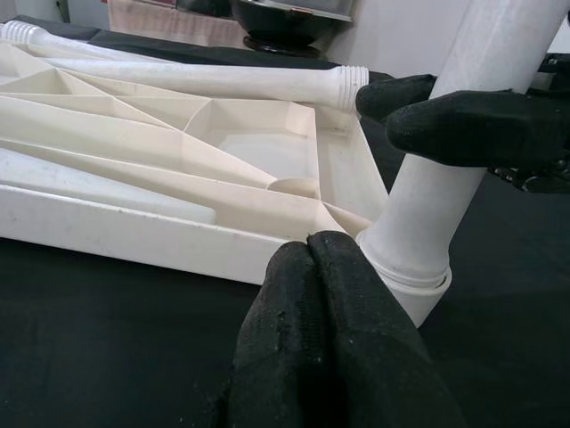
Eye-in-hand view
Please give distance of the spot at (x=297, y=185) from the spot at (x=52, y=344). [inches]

5.9 inches

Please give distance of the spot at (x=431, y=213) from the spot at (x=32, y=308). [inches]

8.1 inches

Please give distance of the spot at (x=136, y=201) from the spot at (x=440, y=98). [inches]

6.0 inches

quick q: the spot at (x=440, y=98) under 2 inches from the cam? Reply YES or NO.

NO

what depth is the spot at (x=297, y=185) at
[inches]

8.6 inches

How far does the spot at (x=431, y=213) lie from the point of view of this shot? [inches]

7.1 inches

